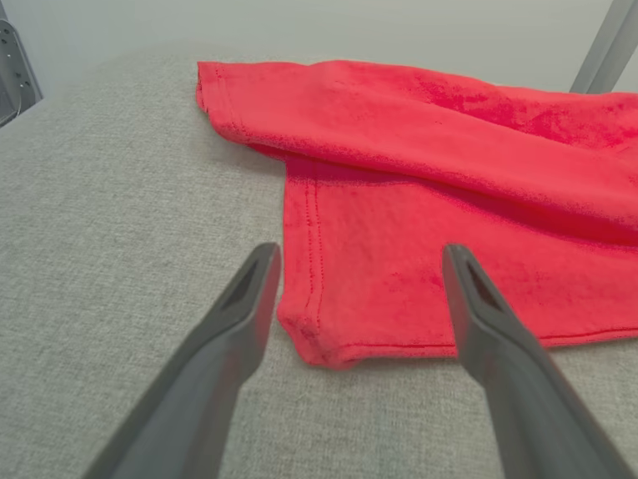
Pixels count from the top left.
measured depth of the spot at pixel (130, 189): 222 millimetres
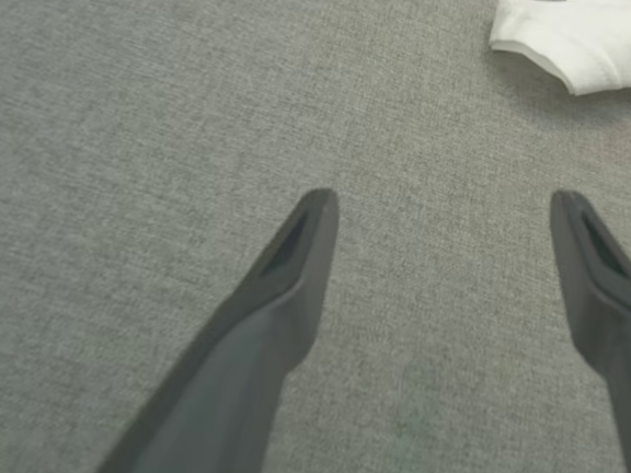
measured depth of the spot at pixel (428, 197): 164 millimetres
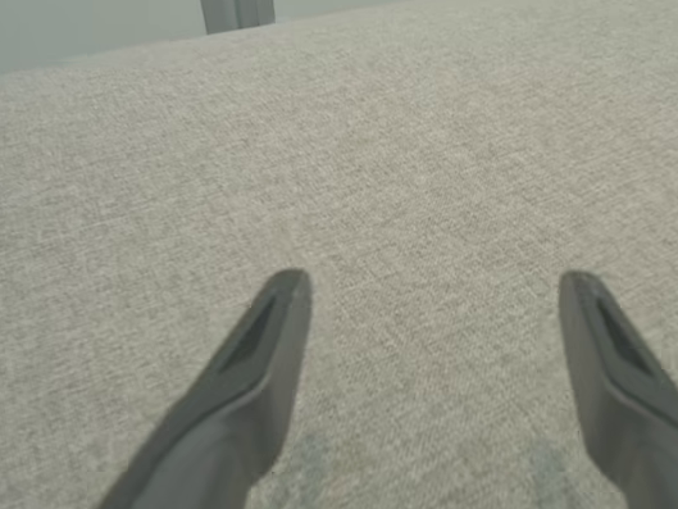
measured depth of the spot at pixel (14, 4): 531 millimetres
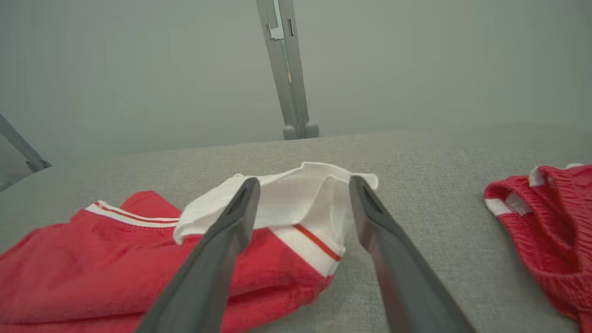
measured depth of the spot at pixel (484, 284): 159 millimetres
